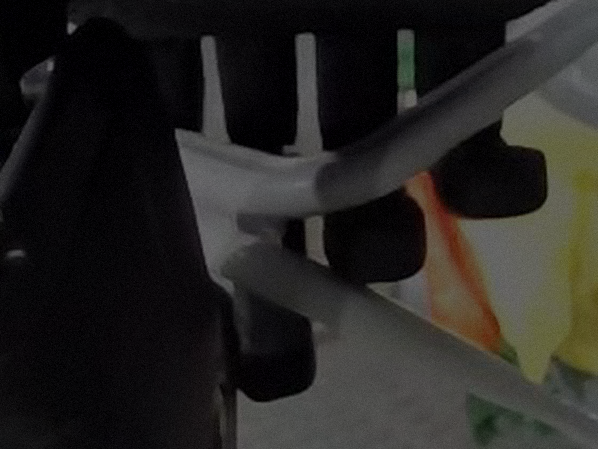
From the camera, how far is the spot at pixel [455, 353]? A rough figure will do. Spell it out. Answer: fifteen centimetres
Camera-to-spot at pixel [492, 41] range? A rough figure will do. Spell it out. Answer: twelve centimetres
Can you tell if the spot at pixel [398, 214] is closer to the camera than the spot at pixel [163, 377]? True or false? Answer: false
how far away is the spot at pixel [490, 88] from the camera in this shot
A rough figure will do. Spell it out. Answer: eleven centimetres
